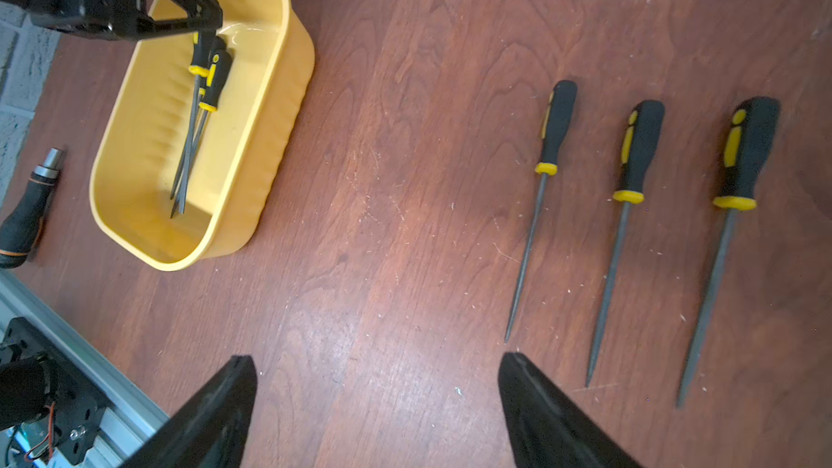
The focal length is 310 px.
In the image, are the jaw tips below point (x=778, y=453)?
no

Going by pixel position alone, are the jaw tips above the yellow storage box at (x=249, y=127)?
no

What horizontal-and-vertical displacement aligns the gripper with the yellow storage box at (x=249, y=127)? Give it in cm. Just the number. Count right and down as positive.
-10.2, -3.0

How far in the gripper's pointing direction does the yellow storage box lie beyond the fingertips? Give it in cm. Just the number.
16.9

